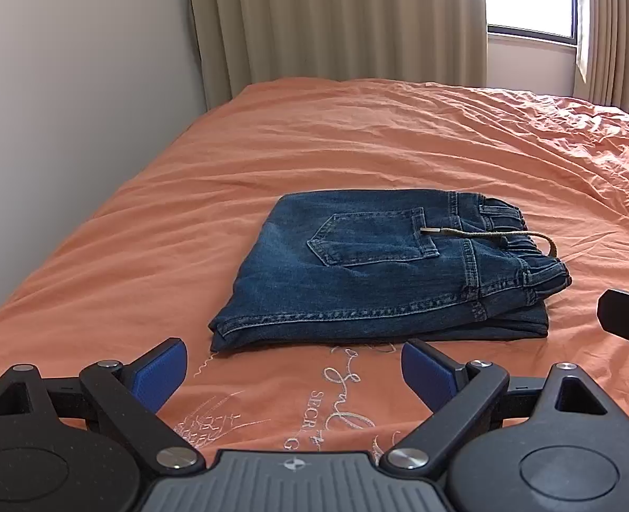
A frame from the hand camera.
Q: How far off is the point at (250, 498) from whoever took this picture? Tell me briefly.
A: 5.2 centimetres from the camera.
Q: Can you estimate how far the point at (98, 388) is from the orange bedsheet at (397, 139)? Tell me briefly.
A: Roughly 74.7 centimetres.
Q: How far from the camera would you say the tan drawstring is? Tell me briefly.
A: Looks like 36.6 centimetres.
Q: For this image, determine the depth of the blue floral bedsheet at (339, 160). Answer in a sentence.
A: No blue floral bedsheet in view, so I can't say.
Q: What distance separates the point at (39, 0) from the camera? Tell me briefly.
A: Around 75.1 centimetres.
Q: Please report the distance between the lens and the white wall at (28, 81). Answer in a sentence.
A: Its depth is about 80.1 centimetres.
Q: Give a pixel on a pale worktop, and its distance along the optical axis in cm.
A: I can't see the pale worktop here.
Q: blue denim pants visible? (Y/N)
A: Y
